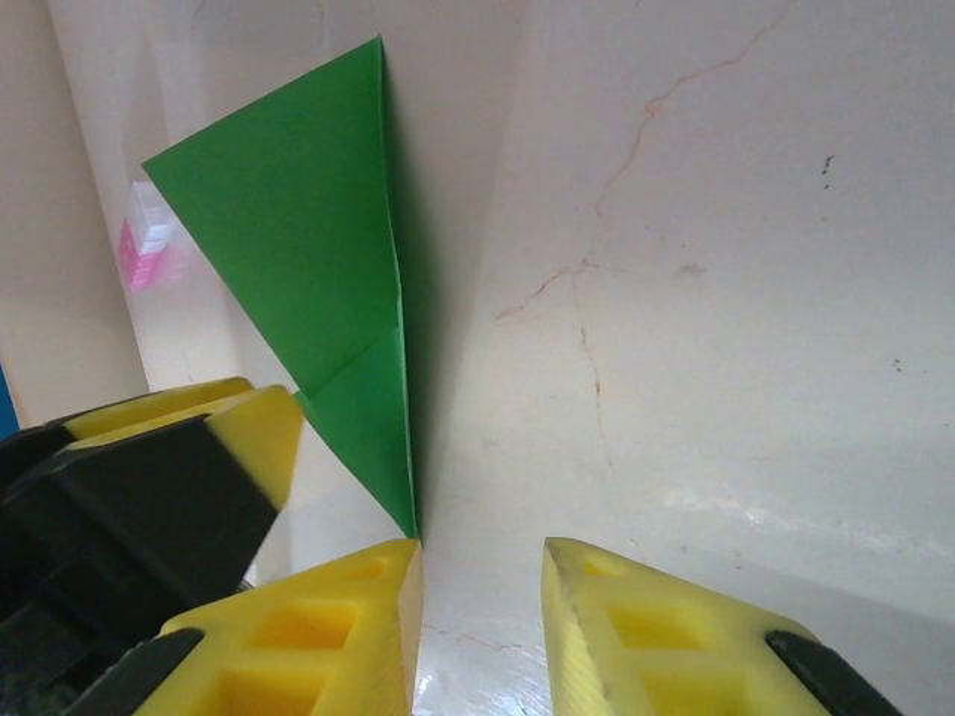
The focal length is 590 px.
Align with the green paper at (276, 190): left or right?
left
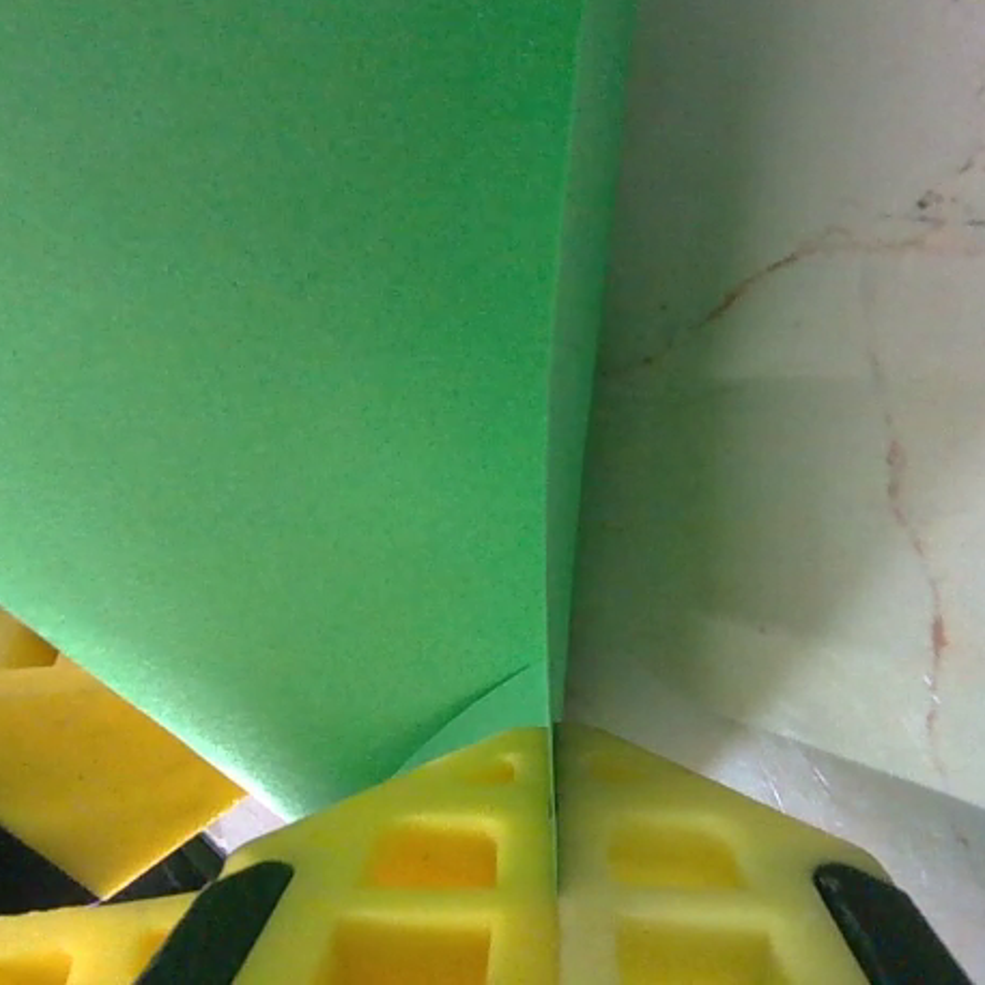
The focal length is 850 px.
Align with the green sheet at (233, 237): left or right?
left
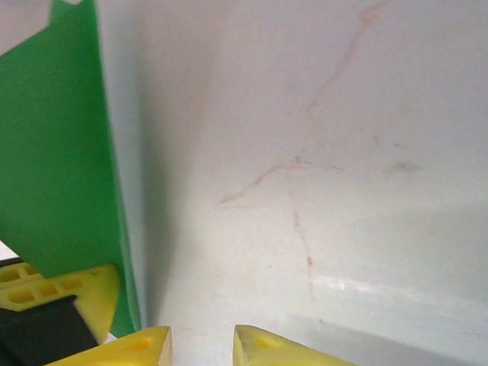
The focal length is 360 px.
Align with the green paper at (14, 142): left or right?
left
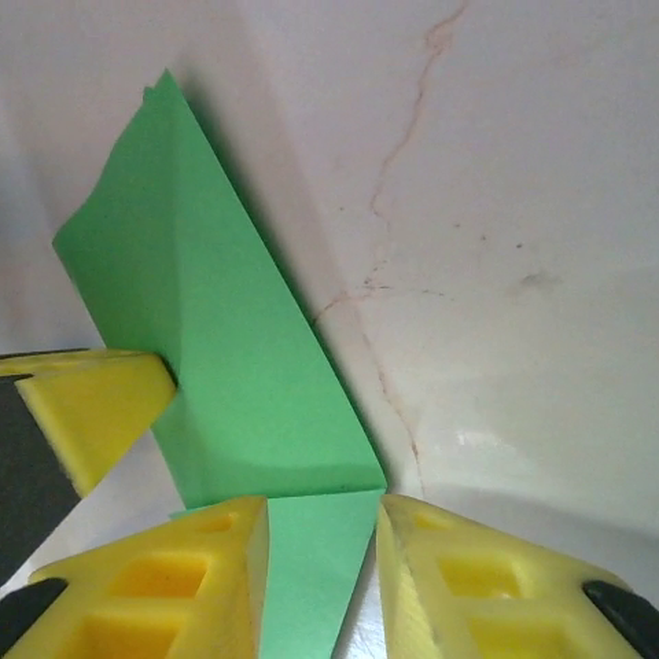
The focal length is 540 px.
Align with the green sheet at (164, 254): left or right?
left
